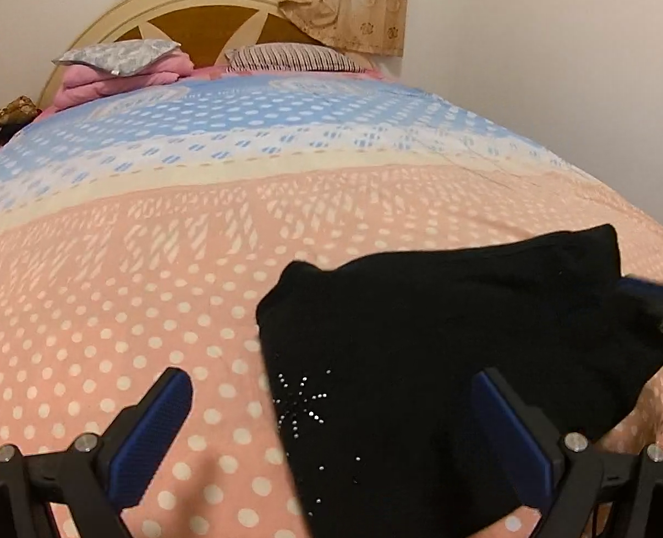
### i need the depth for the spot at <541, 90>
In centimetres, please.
That's 128.7 centimetres.

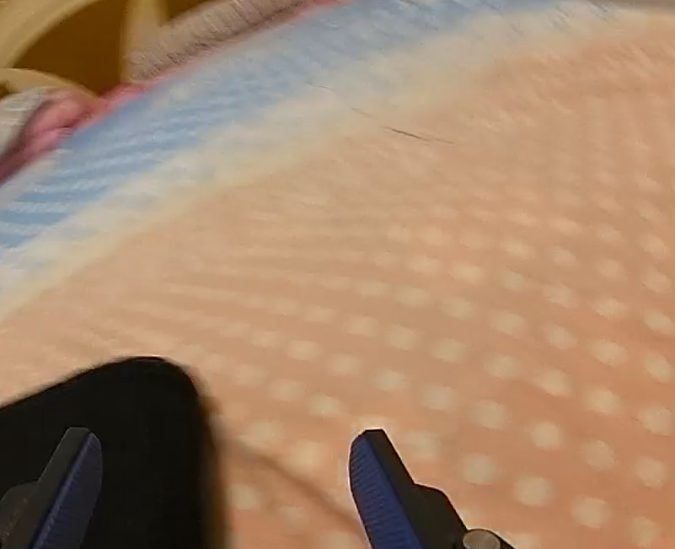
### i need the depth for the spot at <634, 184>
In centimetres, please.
That's 21.4 centimetres.

